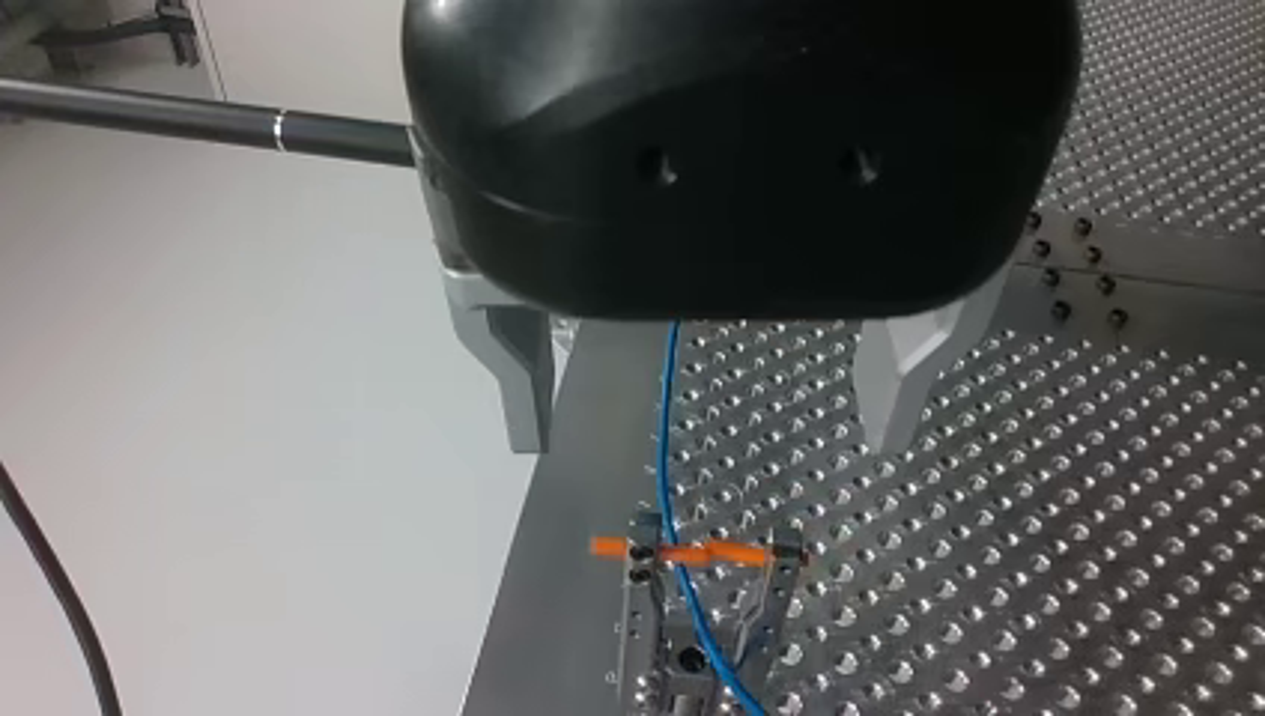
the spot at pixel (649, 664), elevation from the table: 12.5 cm
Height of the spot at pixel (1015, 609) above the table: 0.0 cm
